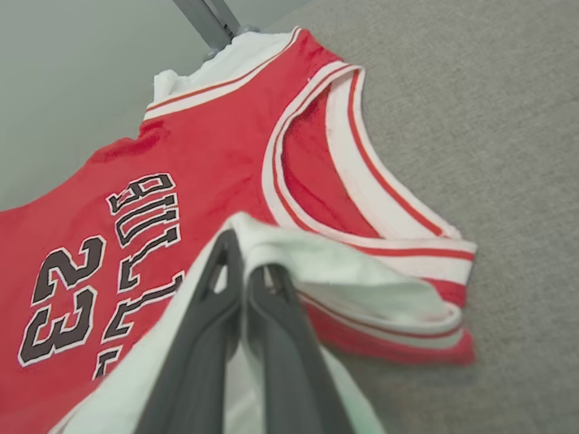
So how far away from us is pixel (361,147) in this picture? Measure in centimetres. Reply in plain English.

The distance between the lens and pixel (361,147) is 21.9 cm.

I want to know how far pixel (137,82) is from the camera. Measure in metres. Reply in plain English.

Pixel (137,82) sits 0.685 m from the camera.

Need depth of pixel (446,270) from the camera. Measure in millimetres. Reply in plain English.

The distance between the lens and pixel (446,270) is 167 mm.

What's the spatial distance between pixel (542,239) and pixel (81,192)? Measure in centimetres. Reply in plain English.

As the crow flies, pixel (542,239) to pixel (81,192) is 33.5 cm.

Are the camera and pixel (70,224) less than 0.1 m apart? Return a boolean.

False

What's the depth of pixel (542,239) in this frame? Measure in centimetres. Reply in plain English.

Pixel (542,239) sits 16.1 cm from the camera.

